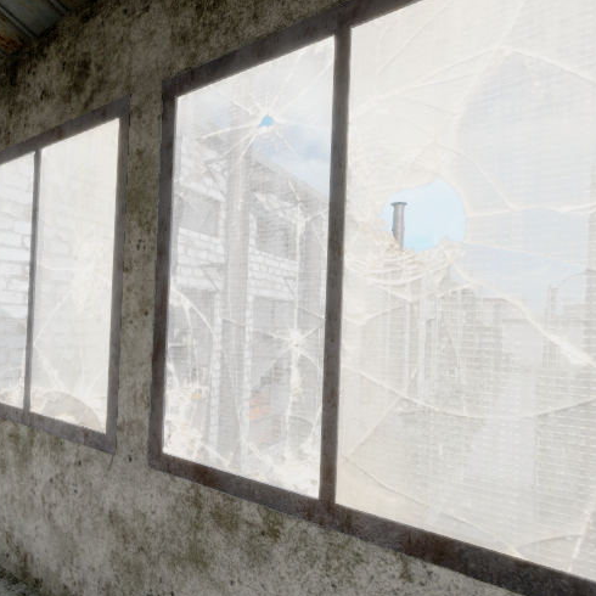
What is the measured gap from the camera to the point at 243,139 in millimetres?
10187

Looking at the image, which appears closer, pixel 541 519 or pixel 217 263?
pixel 217 263

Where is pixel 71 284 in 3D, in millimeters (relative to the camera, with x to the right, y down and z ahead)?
(-4395, -246, 7564)

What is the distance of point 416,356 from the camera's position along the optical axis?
2462 cm

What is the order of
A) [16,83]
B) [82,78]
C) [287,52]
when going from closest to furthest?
[287,52], [82,78], [16,83]

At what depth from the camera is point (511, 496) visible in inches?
549

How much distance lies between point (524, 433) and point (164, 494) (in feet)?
87.8

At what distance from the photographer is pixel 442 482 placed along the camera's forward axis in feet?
49.5

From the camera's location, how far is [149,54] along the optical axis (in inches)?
65.5

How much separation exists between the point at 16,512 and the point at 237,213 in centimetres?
866

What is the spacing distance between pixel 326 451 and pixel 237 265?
9049 millimetres

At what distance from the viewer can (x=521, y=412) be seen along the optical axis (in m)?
28.6

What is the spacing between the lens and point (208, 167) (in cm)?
1079

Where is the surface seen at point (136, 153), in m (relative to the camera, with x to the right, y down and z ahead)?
(-0.67, -0.60, 1.66)

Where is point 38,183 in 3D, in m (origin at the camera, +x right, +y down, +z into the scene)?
(-1.37, -0.60, 2.10)

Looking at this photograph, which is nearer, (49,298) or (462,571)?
(462,571)

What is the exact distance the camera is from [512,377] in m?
50.5

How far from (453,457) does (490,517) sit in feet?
18.3

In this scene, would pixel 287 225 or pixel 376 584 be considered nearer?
pixel 376 584

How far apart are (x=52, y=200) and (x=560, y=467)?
21.4 metres

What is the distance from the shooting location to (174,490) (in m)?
1.41

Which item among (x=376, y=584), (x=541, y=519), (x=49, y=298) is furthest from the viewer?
(x=541, y=519)

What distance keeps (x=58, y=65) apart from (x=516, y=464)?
21092 mm
